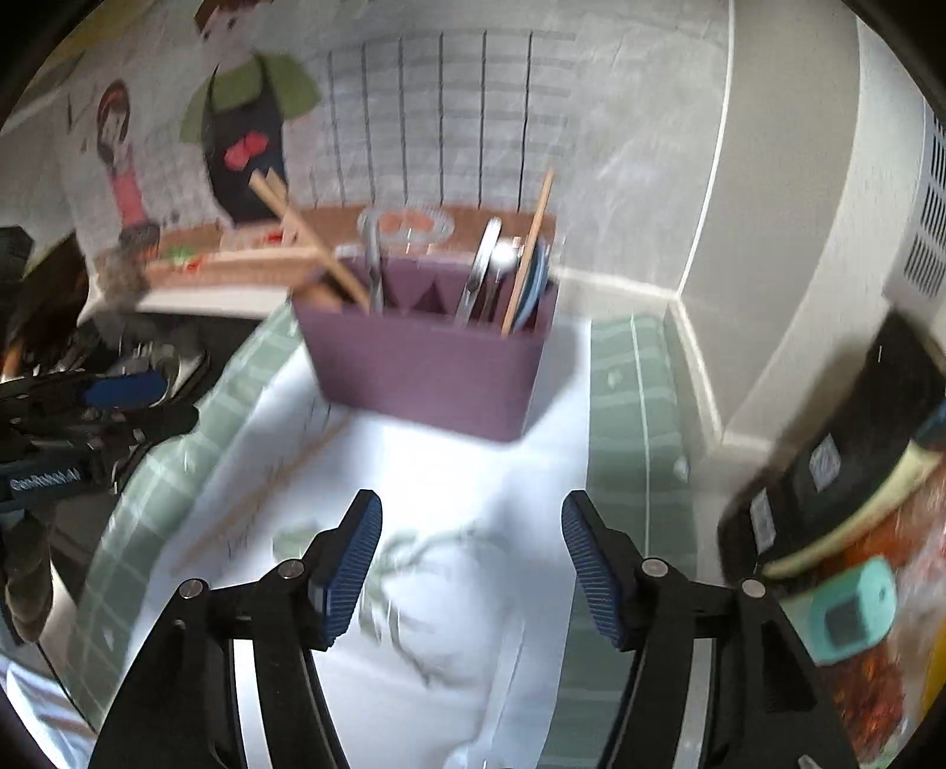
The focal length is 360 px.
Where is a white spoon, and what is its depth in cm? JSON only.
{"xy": [507, 658], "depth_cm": 17.2}
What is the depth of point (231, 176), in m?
0.34
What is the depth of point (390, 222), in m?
0.37
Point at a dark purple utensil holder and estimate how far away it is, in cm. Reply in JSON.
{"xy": [405, 361], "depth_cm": 23.9}
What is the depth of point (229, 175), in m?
0.34
